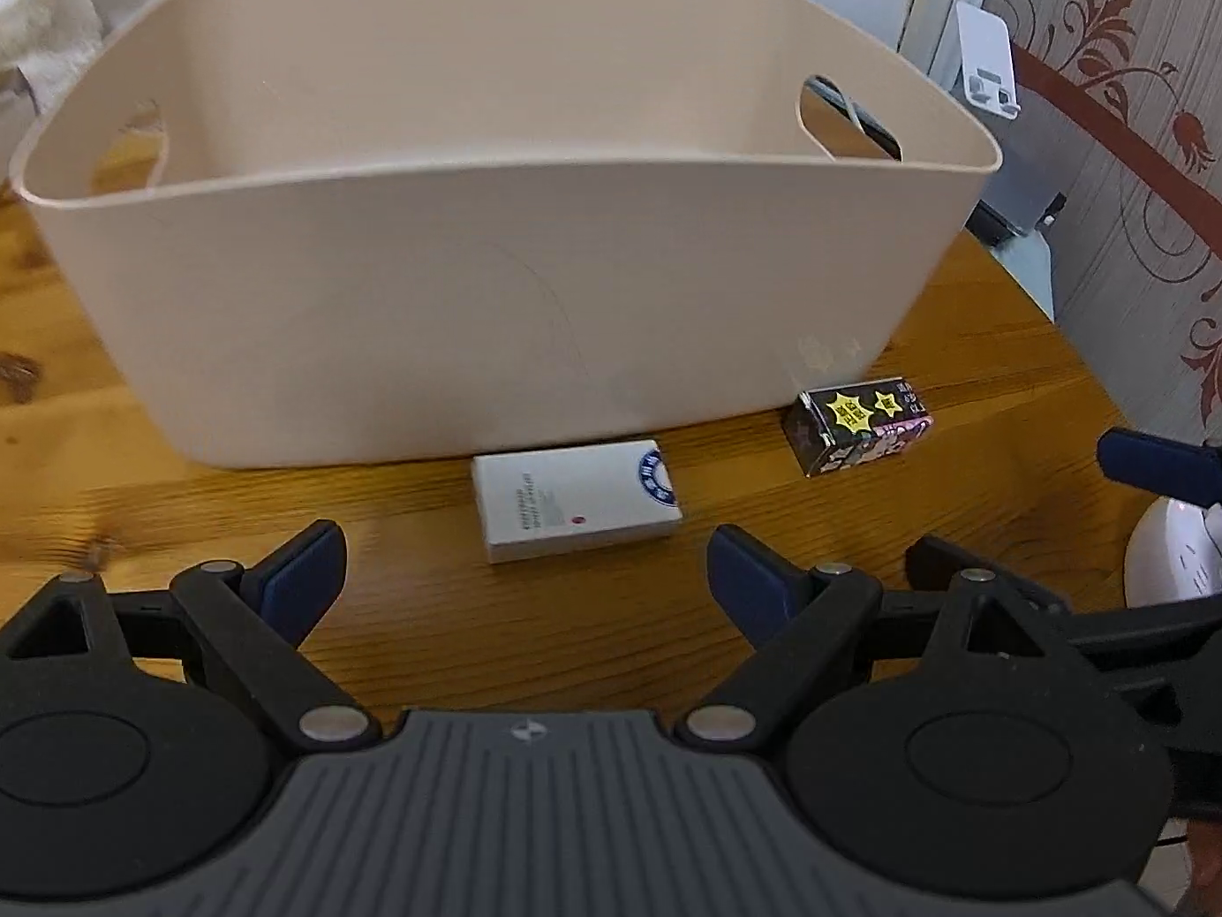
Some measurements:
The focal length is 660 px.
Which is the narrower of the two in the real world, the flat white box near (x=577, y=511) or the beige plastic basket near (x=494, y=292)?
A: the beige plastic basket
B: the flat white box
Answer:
B
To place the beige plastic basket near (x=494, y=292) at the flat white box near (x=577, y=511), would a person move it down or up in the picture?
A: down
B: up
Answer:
A
